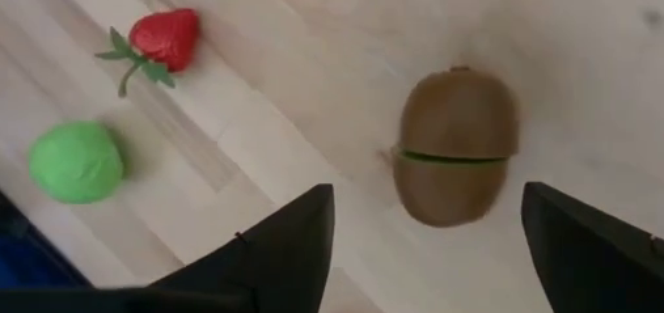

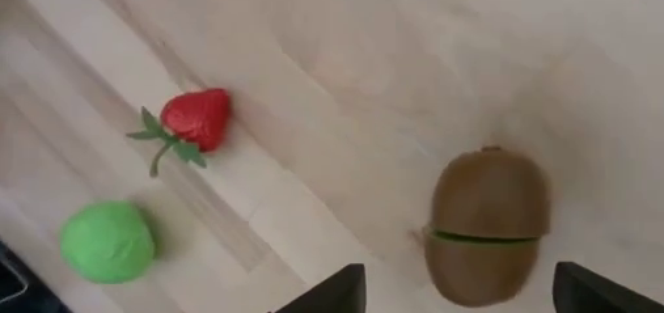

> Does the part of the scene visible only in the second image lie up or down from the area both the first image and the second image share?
Up
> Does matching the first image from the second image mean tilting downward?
Yes
